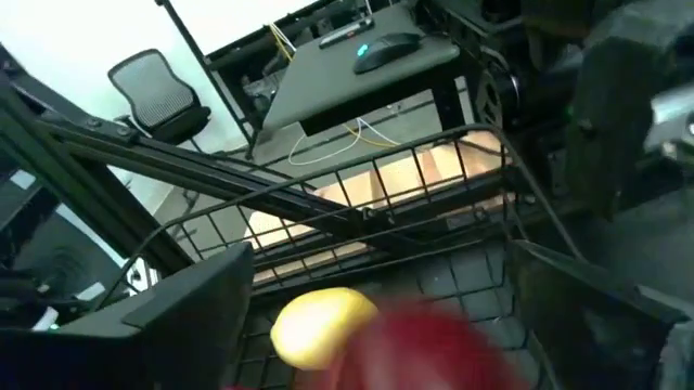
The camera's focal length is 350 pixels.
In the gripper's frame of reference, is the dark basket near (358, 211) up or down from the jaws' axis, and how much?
Down: 6.0 cm
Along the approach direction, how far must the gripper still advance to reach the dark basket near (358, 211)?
17.4 cm
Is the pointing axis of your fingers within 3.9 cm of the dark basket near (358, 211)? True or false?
False
